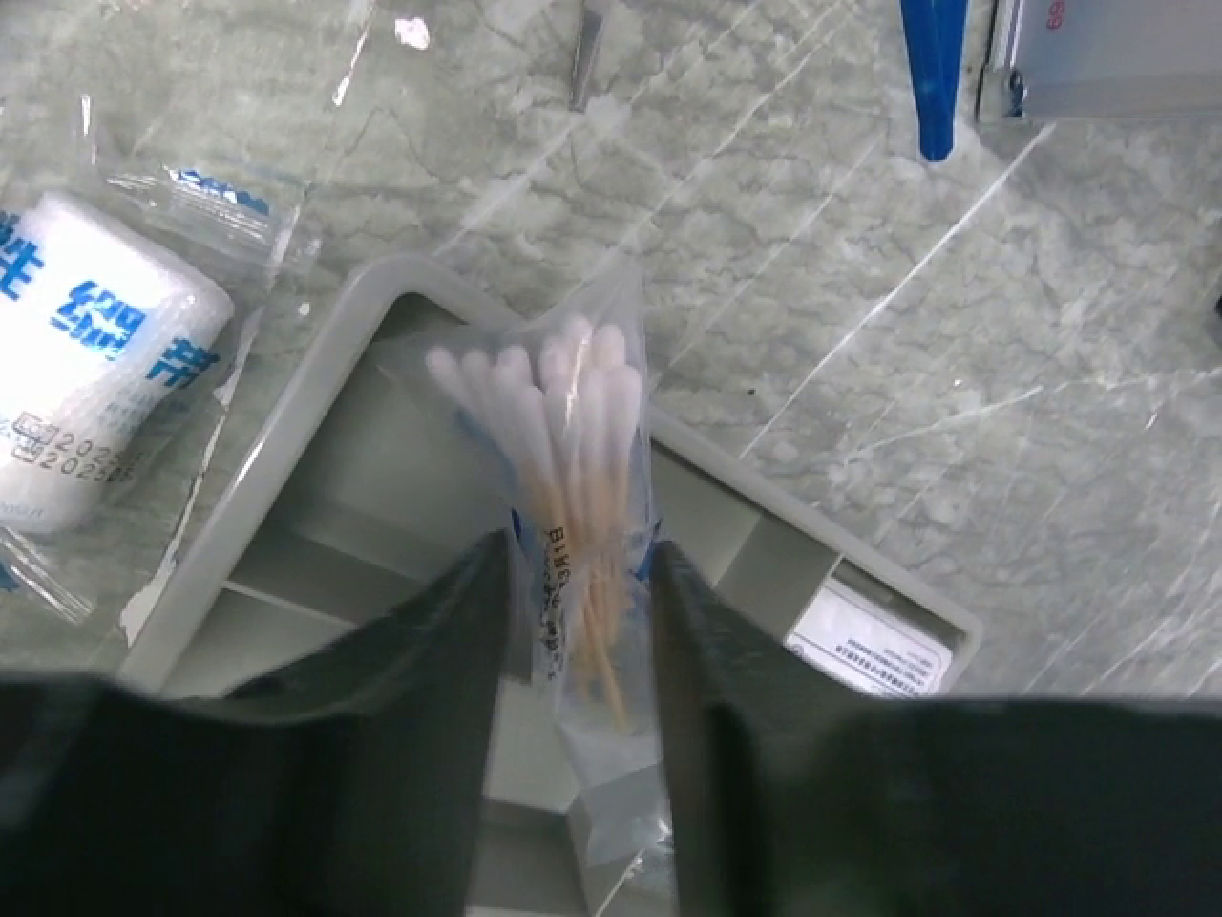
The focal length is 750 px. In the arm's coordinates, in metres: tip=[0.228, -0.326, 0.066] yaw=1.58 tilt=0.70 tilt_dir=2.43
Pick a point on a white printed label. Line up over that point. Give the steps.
White printed label: at (842, 635)
Where the gripper would land: (564, 538)
Offset right in the image ≈ 0.102 m
Offset up in the image ≈ -0.065 m
Image right, in the arm's axes = (cos(yaw), sin(yaw)) = (cos(1.58), sin(1.58)) = (-0.009, 1.000)
Image up, in the arm's axes = (-sin(yaw), cos(yaw)) = (-1.000, -0.009)
Move = offset right × image right + offset up × image up = 0.102 × (-0.009, 1.000) + (-0.065) × (-1.000, -0.009) = (0.064, 0.103) m
Target = tip + move = (0.228, -0.326) + (0.064, 0.103) = (0.292, -0.223) m
Length of the move = √(0.064² + 0.103²) = 0.121 m
Lined up before the move (within 0.02 m)? 0.121 ≥ 0.02, so no
